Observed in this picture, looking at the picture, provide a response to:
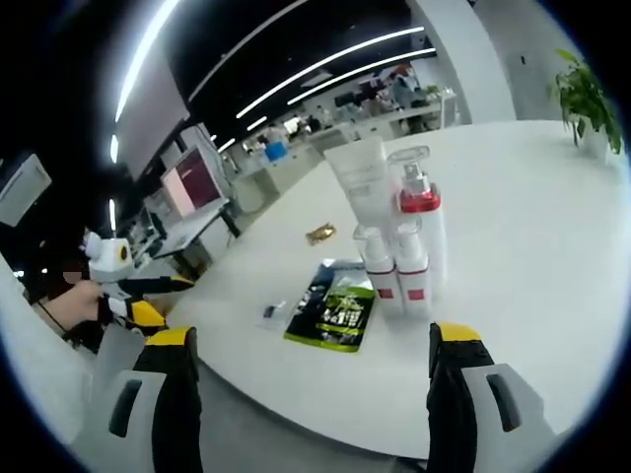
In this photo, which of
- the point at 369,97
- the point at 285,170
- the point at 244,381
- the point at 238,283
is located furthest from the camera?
the point at 369,97

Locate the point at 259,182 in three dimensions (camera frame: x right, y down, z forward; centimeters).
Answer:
(-93.3, -96.8, 356.6)

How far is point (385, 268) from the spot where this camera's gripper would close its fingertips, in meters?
0.075

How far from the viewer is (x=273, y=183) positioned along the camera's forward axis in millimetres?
3175

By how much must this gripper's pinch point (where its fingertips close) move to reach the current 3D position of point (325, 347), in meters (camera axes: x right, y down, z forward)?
(0.005, 0.078, 0.099)

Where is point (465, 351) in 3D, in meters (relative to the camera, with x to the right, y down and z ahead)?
(0.068, 0.051, 0.064)

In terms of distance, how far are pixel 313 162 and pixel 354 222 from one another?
92.23 inches

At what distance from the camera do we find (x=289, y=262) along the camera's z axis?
0.431 meters

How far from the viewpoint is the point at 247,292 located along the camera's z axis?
41.0 centimetres

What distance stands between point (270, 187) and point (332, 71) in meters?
2.818

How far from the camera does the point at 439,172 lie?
456mm

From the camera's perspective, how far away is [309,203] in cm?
68.5

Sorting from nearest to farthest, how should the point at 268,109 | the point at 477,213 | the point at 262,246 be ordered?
the point at 477,213 < the point at 262,246 < the point at 268,109

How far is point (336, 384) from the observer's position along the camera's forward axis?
0.179 meters

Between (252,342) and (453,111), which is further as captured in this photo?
(453,111)

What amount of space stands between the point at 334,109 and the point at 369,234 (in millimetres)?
4582

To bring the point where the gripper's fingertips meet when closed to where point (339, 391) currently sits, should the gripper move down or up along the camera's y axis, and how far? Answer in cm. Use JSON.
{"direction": "down", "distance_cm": 10.4}

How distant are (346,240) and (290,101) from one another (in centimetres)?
453.9

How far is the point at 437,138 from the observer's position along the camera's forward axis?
0.714 meters

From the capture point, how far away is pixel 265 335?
11.25 inches

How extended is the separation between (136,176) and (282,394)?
1.032 metres

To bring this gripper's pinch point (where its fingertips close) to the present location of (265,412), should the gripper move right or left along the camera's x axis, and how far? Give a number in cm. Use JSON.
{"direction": "left", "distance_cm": 6.5}

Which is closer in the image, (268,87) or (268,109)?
(268,87)

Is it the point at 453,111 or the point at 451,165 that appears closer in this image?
the point at 451,165

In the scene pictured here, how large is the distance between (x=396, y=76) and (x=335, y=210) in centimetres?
438.4

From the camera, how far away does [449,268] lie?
0.756 feet

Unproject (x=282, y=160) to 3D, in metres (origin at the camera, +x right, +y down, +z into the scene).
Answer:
(-0.422, -1.095, 2.819)
